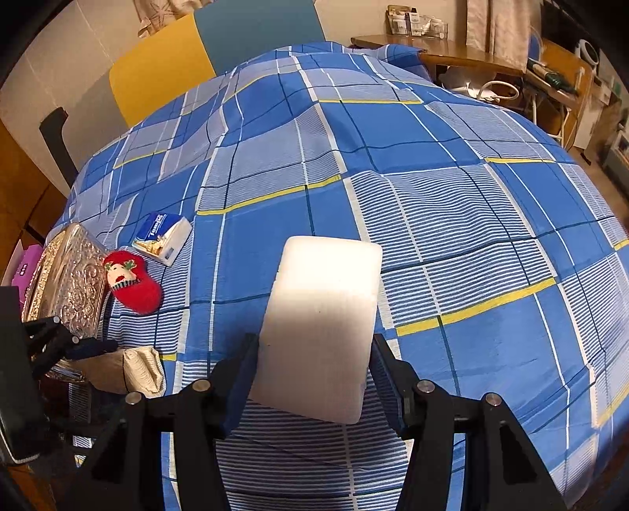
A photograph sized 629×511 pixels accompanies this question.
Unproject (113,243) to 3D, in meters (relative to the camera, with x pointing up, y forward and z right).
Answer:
(0.050, 0.279, -0.308)

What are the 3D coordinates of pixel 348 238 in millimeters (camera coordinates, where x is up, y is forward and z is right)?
(31, 199, 30)

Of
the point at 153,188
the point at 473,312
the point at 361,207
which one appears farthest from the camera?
the point at 153,188

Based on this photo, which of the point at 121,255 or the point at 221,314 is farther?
the point at 121,255

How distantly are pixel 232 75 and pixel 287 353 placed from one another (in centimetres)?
69.8

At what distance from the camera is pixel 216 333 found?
0.593 ft

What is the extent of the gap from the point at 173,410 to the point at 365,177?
0.773ft

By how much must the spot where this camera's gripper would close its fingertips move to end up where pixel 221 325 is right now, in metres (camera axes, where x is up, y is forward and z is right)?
(-0.004, 0.054, -0.075)

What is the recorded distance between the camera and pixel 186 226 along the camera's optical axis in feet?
0.77

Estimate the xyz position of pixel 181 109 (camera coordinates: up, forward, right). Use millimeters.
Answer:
(476, 496, -377)

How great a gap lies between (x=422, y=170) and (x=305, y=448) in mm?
268

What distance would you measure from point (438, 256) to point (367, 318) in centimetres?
10.1

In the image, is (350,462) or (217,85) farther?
(217,85)

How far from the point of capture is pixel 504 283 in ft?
0.48

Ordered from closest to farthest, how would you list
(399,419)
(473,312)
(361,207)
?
(399,419), (473,312), (361,207)

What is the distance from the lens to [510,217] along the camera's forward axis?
0.17 metres

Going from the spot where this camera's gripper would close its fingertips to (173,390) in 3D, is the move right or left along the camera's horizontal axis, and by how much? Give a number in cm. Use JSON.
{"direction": "left", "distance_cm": 11.5}

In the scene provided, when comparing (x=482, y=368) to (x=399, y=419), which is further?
(x=482, y=368)

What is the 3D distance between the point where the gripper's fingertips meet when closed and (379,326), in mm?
55

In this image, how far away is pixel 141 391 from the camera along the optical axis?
0.502 feet

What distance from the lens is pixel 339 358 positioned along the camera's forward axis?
0.352 feet

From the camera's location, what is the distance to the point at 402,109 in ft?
0.90

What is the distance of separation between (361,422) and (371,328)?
0.07 meters

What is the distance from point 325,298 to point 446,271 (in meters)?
0.11

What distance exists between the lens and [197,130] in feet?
1.35

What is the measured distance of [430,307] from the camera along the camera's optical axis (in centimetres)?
15.8

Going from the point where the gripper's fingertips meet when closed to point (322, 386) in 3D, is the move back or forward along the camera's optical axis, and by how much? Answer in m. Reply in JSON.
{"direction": "back", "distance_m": 0.025}
